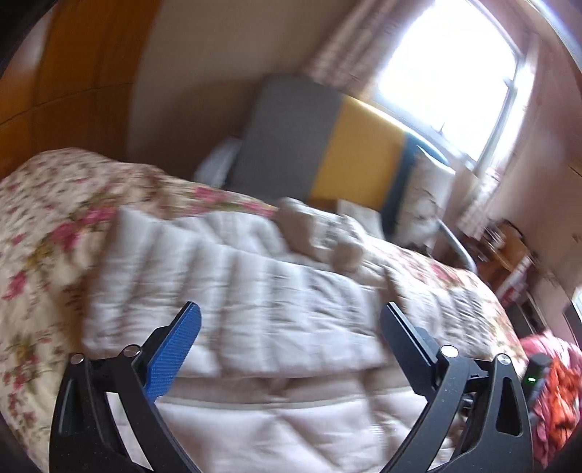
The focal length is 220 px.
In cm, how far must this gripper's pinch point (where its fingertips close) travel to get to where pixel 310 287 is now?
13.5

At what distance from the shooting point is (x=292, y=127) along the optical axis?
893 mm

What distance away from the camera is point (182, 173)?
1229mm

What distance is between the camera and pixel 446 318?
0.32m

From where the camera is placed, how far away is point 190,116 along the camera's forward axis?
3.416 ft

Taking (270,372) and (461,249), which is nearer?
(270,372)

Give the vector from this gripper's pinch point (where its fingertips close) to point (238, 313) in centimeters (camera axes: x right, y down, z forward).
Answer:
(-5.0, 3.2, 7.3)

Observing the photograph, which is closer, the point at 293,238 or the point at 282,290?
the point at 282,290

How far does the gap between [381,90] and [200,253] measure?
143.4 cm

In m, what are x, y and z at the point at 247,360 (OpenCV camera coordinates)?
(-0.038, 0.101, 0.174)

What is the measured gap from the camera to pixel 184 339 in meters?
0.09

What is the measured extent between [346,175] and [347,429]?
39.80 inches

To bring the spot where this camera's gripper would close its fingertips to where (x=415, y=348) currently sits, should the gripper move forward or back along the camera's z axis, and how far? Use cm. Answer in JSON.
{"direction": "back", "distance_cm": 5.9}

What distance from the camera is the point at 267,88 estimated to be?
0.82 metres

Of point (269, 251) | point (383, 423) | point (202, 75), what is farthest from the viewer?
point (202, 75)

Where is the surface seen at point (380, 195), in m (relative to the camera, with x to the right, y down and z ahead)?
(0.455, -0.247, 1.069)

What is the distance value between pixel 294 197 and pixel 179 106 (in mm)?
875

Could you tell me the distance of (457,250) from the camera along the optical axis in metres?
0.95

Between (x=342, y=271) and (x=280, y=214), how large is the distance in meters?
0.13

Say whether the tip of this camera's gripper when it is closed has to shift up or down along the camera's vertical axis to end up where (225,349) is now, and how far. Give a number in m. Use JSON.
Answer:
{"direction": "down", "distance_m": 0.056}

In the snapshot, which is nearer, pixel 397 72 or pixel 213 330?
pixel 213 330

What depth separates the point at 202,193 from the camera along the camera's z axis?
408mm

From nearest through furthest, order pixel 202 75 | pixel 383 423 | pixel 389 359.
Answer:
pixel 383 423, pixel 389 359, pixel 202 75

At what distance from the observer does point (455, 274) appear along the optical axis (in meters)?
0.57

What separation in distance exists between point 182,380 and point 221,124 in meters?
1.25

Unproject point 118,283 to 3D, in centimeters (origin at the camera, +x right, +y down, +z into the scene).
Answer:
(-15.4, 3.6, 15.5)

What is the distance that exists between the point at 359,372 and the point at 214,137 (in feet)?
4.20
